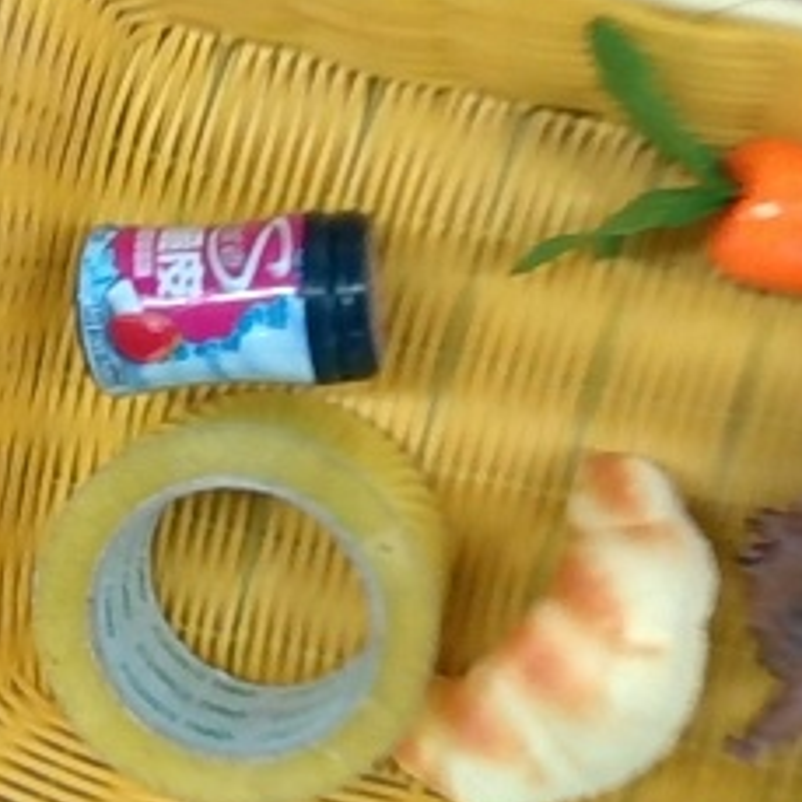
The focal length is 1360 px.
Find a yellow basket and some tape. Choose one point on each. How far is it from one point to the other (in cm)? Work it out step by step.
Yellow basket: pixel (145, 47), depth ≈ 39.3 cm
Tape: pixel (215, 740), depth ≈ 38.4 cm
Difference in the image plane ≈ 20.0 cm
Depth difference = 39.3 − 38.4 = 0.9 cm
Total distance = √(difference in the image plane² + depth difference²) = √(20.0² + 0.9²) = 20.0 cm
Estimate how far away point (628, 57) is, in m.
0.355
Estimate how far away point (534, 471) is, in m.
0.417
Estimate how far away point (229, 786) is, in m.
0.378
